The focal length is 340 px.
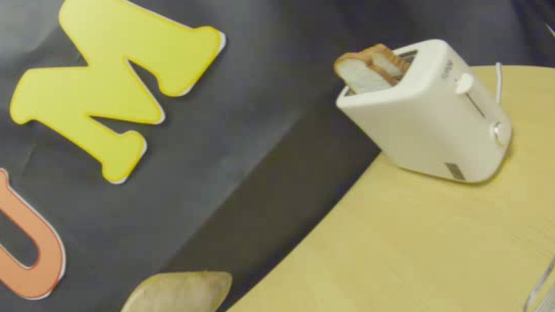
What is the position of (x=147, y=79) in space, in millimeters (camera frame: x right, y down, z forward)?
(-207, -161, 548)

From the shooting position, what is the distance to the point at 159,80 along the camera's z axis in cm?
55.0

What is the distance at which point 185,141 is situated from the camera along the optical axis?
582 millimetres

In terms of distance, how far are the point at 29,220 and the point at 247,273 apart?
0.509 m

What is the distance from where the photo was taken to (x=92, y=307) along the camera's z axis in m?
0.628

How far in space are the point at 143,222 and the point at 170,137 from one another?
0.666ft

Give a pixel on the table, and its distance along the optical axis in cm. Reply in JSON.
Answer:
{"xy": [401, 287], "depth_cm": 39.0}

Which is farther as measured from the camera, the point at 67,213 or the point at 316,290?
the point at 67,213

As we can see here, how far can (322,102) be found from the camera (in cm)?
59.9

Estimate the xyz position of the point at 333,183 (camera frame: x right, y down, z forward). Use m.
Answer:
(0.107, 0.051, 0.646)

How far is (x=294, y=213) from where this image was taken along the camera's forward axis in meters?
0.645

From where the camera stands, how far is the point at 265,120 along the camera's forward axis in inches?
23.20

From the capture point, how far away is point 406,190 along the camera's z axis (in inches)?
21.24

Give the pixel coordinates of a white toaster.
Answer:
[426,123]

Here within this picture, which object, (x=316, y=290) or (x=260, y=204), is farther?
(x=260, y=204)

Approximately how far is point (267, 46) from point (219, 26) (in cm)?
8.5

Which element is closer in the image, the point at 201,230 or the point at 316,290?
the point at 316,290

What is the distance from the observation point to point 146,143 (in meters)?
0.575

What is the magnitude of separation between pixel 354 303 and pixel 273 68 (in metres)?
0.423
